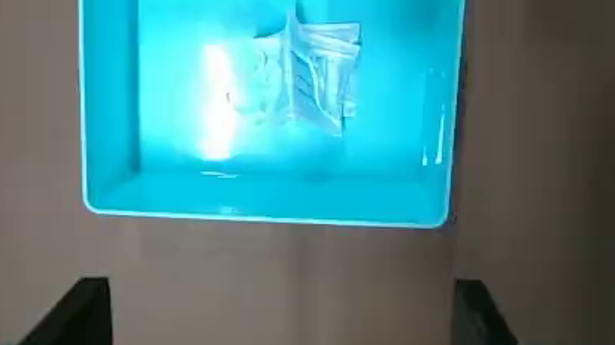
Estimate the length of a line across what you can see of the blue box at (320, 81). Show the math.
True size ~ 32.4 cm
Endpoints: (81, 73), (457, 86)
Size in the image = sqrt((457 - 81)**2 + (86 - 73)**2) = 376 px
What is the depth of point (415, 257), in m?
0.614
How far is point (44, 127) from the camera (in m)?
0.598
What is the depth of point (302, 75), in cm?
56.3
